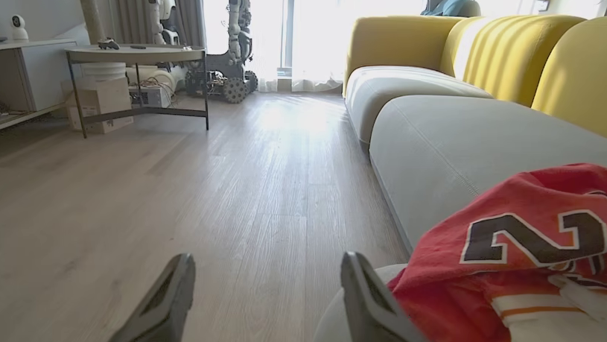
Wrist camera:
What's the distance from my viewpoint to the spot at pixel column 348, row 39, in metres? 2.957 metres.
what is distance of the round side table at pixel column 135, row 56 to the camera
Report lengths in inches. 80.4 inches.
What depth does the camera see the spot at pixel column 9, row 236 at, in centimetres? 109.7 centimetres.
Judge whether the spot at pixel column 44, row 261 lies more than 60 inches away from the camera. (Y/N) N.
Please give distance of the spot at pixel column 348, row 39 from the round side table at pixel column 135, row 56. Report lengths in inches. 63.1 inches.
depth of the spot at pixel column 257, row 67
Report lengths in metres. 4.040 metres.
